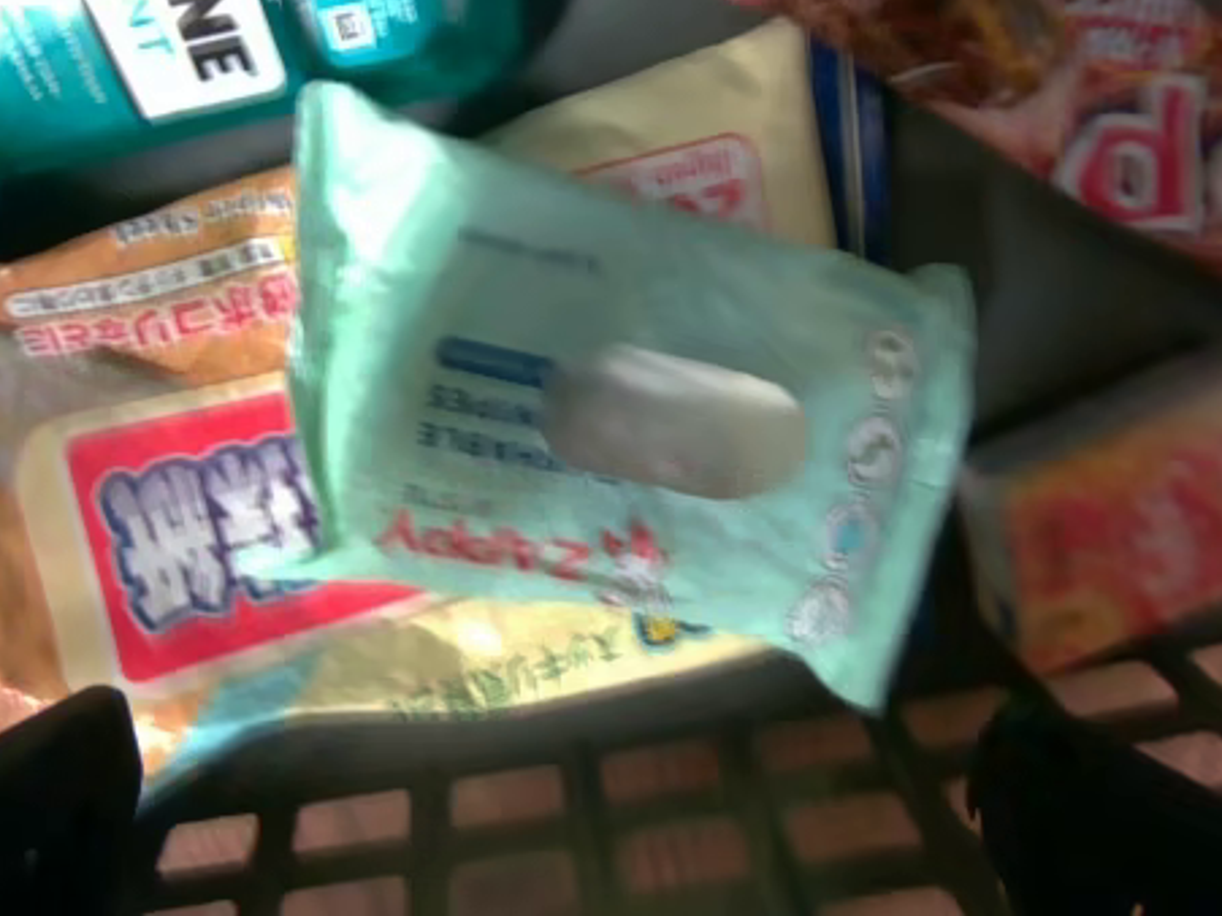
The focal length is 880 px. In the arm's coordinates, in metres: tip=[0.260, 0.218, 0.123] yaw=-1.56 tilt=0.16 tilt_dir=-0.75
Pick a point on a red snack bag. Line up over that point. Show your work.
Red snack bag: at (1196, 128)
Spot straight below the gripper: (509, 521)
Offset right in the picture ≈ 0.131 m
Offset up in the picture ≈ 0.064 m
Picture right, in the arm's axes = (cos(yaw), sin(yaw)) = (cos(-1.56), sin(-1.56)) = (0.011, -1.000)
Picture up, in the arm's axes = (-sin(yaw), cos(yaw)) = (1.000, 0.011)
Move = offset right × picture right + offset up × picture up = 0.131 × (0.011, -1.000) + 0.064 × (1.000, 0.011) = (0.065, -0.130) m
Goal = tip + move = (0.260, 0.218) + (0.065, -0.130) = (0.325, 0.088) m
Distance to move = √(0.065² + (-0.130)²) = 0.145 m
Lined up before moving (within 0.02 m)? 0.145 ≥ 0.02, so no
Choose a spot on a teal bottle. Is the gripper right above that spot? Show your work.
Teal bottle: at (85, 50)
Spot straight below the gripper: (509, 521)
Offset right in the picture ≈ -0.063 m
Offset up in the picture ≈ 0.074 m
Picture right, in the arm's axes = (cos(yaw), sin(yaw)) = (cos(-1.56), sin(-1.56)) = (0.011, -1.000)
Picture up, in the arm's axes = (-sin(yaw), cos(yaw)) = (1.000, 0.011)
Move = offset right × picture right + offset up × picture up = -0.063 × (0.011, -1.000) + 0.074 × (1.000, 0.011) = (0.073, 0.064) m
Goal = tip + move = (0.260, 0.218) + (0.073, 0.064) = (0.333, 0.282) m
Distance to move = √(0.073² + 0.064²) = 0.097 m
Lined up (within 0.02 m)? 0.097 ≥ 0.02, so no
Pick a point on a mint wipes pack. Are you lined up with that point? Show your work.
Mint wipes pack: at (611, 429)
Spot straight below the gripper: (509, 521)
Offset right in the picture ≈ 0.017 m
Offset up in the picture ≈ 0.015 m
Picture right, in the arm's axes = (cos(yaw), sin(yaw)) = (cos(-1.56), sin(-1.56)) = (0.011, -1.000)
Picture up, in the arm's axes = (-sin(yaw), cos(yaw)) = (1.000, 0.011)
Move = offset right × picture right + offset up × picture up = 0.017 × (0.011, -1.000) + 0.015 × (1.000, 0.011) = (0.015, -0.017) m
Goal = tip + move = (0.260, 0.218) + (0.015, -0.017) = (0.275, 0.201) m
Distance to move = √(0.015² + (-0.017)²) = 0.023 m
Lined up (within 0.02 m)? 0.023 ≥ 0.02, so no
